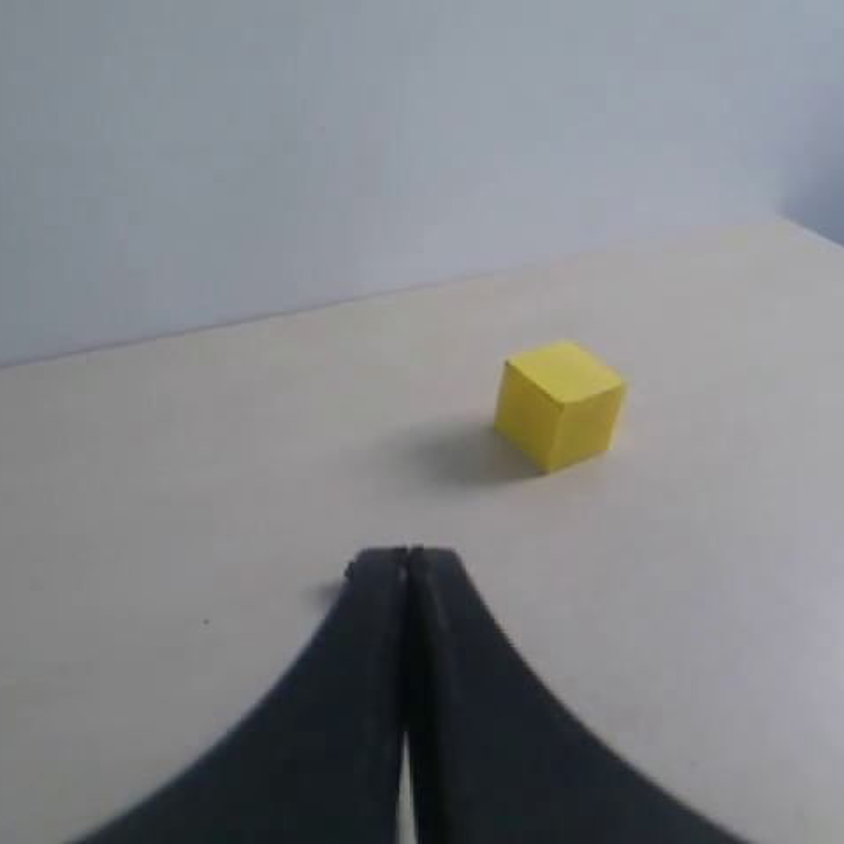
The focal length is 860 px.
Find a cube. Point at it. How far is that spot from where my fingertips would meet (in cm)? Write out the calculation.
Where the fingertips would meet: at (418, 613), depth ≈ 12.0 cm
Cube: at (561, 403), depth ≈ 57.1 cm
Ahead = object depth - fingertip depth = 57.1 - 12.0 = 45.1 cm
Right of the fingertips ≈ 10.1 cm
Down from the fingertips ≈ -1.8 cm
Straight-line distance = √(ahead² + right² + down²) = √(45.1² + 10.1² + (-1.8)²) = 46.3 cm
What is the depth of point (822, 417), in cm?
69.0
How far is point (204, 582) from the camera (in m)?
0.49
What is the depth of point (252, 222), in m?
0.68
